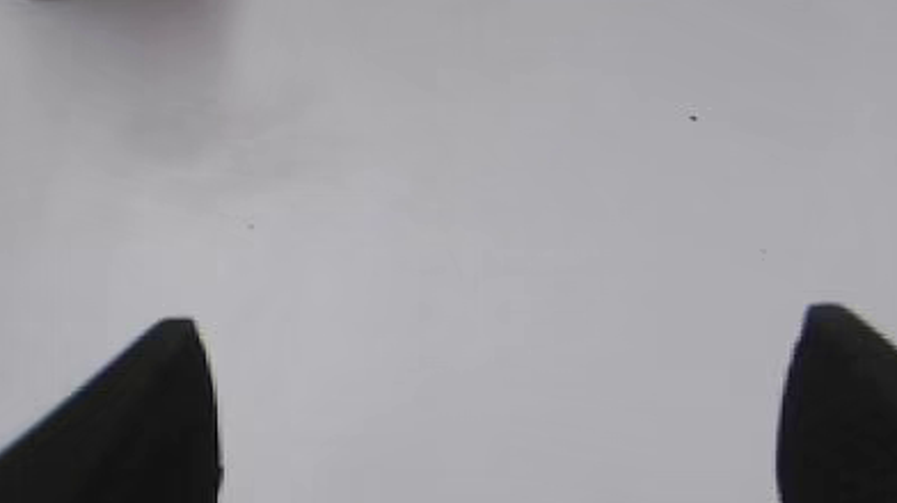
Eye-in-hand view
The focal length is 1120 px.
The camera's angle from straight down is 17°.
